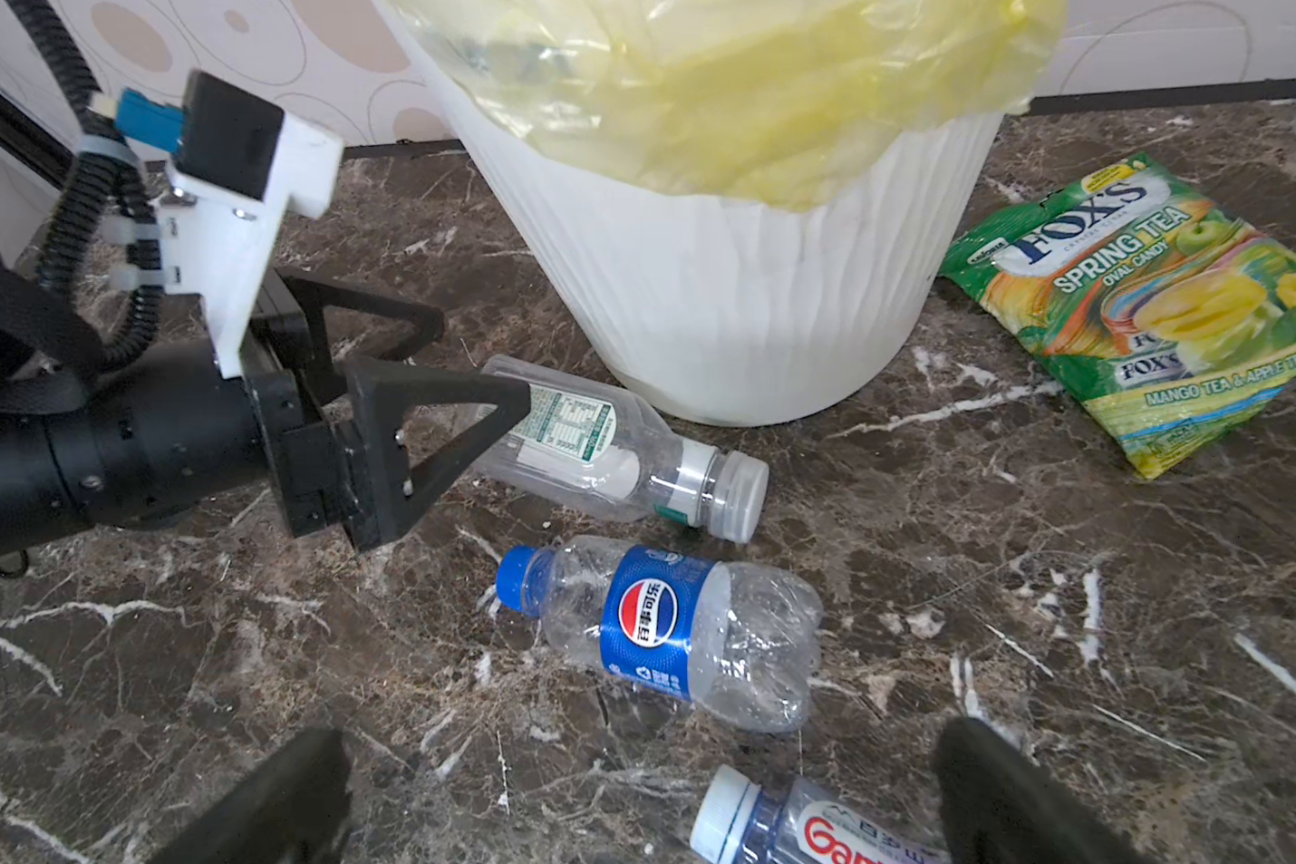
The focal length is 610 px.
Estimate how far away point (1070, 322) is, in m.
0.306
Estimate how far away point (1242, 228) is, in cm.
30.2
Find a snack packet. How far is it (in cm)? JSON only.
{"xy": [1172, 315], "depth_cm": 28.9}
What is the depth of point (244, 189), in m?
0.206
